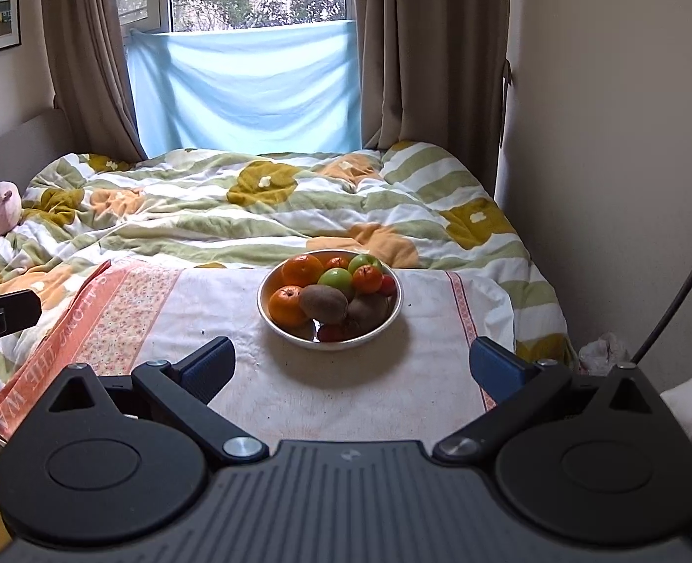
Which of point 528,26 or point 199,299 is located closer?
point 199,299

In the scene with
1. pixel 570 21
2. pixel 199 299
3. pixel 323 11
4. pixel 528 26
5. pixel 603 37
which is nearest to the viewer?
pixel 199 299

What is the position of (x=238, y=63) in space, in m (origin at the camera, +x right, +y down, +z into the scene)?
(-0.507, -1.005, 1.445)

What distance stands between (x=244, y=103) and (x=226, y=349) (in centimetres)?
173.9

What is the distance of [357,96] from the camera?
1.534 metres

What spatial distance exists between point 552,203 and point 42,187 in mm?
1966

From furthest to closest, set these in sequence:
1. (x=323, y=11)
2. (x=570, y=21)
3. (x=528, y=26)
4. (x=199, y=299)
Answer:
1. (x=323, y=11)
2. (x=528, y=26)
3. (x=570, y=21)
4. (x=199, y=299)

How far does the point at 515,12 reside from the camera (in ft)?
3.533

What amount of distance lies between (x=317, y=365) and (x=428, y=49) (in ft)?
4.139

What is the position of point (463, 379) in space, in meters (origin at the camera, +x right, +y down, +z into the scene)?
(0.145, 0.123, 0.429)

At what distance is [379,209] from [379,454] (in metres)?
1.046

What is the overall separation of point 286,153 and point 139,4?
116.0 cm

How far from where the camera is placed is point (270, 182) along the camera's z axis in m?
1.181

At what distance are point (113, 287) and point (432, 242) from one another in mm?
766

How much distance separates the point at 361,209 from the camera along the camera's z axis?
106.9 centimetres

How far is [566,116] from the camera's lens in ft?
3.018

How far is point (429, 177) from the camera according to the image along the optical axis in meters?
1.222

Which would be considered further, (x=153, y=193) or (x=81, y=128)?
(x=81, y=128)

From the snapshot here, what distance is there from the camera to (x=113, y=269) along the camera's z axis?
0.600 meters

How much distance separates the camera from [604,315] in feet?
2.676

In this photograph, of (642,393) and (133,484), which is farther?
(642,393)

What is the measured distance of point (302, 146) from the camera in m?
1.681

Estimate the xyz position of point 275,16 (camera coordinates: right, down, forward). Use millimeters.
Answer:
(-326, -1197, 1330)
